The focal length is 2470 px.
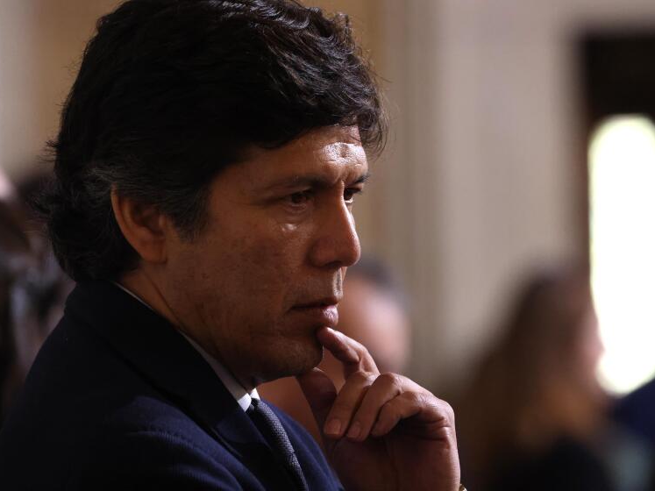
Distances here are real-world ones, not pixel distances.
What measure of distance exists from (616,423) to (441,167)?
553 cm

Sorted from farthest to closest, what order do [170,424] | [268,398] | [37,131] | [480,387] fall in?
[37,131]
[480,387]
[268,398]
[170,424]

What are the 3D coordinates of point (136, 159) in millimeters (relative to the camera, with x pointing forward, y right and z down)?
(3638, -282, -127)

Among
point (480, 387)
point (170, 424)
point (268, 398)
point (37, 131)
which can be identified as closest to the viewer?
point (170, 424)

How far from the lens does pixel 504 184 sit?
16.1m

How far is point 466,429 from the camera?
9.88 metres

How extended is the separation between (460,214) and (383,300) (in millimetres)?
8005

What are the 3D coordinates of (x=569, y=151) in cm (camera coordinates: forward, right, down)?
(1629, 160, -62)

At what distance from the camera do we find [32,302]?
5800 mm

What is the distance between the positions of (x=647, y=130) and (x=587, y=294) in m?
6.91

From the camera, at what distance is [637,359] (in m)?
16.4

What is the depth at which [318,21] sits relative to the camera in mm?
3885

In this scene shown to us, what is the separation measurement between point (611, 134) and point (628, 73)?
46 centimetres

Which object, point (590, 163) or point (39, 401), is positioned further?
point (590, 163)

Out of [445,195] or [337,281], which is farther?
[445,195]

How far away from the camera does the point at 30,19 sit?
16.8 m

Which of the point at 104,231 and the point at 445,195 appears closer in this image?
the point at 104,231

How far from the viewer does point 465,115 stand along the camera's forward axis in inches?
633

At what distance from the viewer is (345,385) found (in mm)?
4109

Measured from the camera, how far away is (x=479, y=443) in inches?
375

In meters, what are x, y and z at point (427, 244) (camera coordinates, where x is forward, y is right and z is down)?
(16.01, 0.65, -0.01)

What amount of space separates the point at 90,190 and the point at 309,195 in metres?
0.35

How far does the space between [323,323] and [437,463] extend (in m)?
0.47
